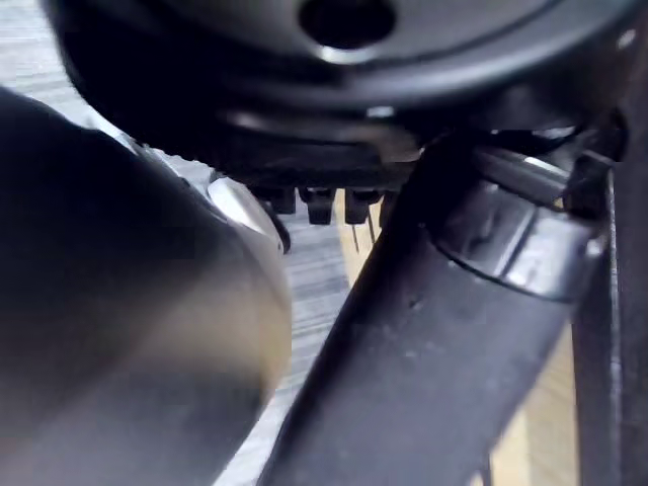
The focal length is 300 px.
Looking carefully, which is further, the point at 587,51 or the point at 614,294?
the point at 614,294

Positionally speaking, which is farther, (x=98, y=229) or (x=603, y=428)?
(x=603, y=428)

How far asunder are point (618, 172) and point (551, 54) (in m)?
0.094

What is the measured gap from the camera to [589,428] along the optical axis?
0.130 metres

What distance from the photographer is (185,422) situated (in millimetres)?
134

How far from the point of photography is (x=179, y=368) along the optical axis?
131mm

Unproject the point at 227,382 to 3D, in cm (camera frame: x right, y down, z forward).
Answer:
(-3.0, 3.3, 8.3)

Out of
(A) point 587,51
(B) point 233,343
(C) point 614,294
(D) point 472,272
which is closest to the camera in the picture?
(A) point 587,51

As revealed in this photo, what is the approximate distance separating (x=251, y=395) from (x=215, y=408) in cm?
6.0

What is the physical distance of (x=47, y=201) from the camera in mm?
52

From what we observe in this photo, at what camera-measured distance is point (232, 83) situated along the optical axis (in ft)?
0.127

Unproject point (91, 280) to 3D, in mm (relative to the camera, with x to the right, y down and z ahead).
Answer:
(-52, 4, 64)

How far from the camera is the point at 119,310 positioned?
0.098 metres

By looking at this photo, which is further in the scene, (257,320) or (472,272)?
(257,320)

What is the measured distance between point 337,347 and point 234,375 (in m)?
0.034

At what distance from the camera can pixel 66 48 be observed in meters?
0.037

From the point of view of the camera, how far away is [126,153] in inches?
2.91

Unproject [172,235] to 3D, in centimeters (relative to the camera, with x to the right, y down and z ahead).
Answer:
(-4.0, -0.6, 7.3)

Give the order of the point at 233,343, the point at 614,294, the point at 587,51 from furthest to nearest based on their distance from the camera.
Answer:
the point at 614,294 → the point at 233,343 → the point at 587,51

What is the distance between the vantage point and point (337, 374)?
65mm

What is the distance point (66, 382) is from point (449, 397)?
11.8 centimetres

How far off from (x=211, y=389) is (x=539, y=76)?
0.155 meters
